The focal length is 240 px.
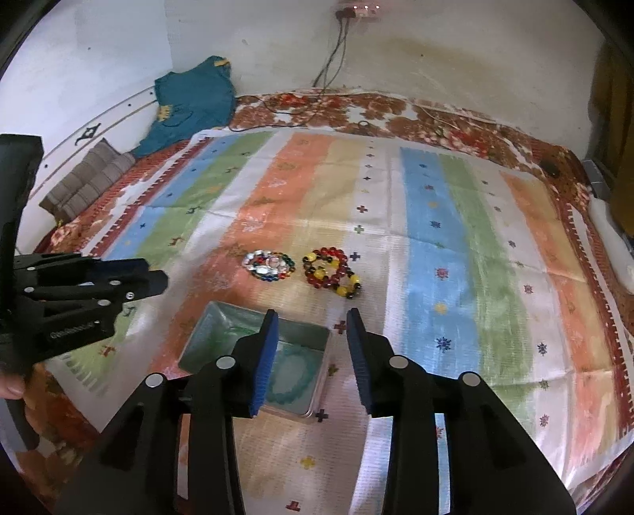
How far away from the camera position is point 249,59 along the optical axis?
0.79 metres

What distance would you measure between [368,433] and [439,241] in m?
0.32

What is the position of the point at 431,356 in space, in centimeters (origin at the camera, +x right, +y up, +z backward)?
(14.2, -12.0, -26.1)

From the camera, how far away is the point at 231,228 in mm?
422

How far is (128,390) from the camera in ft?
0.71

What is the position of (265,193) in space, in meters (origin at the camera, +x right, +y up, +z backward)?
(-0.105, 0.135, -0.482)

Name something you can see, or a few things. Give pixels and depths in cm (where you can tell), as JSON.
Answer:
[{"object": "metal tin", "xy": [317, 330], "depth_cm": 23.5}, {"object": "red-and-yellow bead bracelet", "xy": [330, 271]}, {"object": "pale blue bead bracelet", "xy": [295, 372]}, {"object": "multicoloured stone bracelet", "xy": [269, 265]}]

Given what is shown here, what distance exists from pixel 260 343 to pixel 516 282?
438mm

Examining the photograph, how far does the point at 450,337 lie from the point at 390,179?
36.1 centimetres

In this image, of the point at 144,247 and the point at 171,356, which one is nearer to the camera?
the point at 171,356

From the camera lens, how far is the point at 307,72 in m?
0.80

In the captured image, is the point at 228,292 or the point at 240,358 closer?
the point at 240,358

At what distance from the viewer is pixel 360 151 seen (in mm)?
593

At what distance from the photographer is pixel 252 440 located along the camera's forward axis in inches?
7.86

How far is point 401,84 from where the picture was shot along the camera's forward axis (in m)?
0.74

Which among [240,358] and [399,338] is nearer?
[240,358]

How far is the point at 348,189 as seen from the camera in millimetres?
479

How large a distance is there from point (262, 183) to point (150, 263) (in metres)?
0.29
